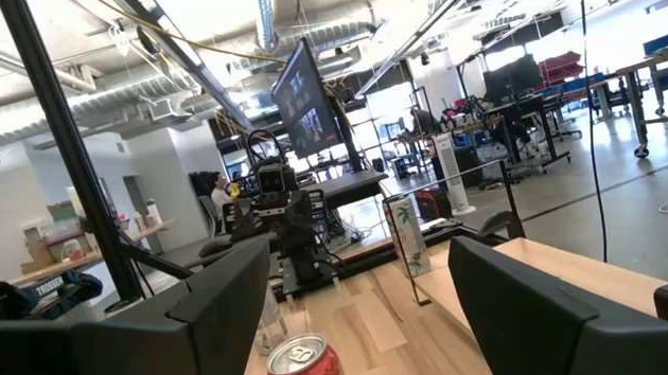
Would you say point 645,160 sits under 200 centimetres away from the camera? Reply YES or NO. NO
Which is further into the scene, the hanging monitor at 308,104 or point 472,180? Point 472,180 is farther.
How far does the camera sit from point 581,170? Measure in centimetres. It's about 397.7 centimetres away.
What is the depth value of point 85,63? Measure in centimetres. Its depth is about 359.5 centimetres.
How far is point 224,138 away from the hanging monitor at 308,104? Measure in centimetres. 423.9 centimetres
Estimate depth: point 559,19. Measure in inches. Depth: 198.8 inches.
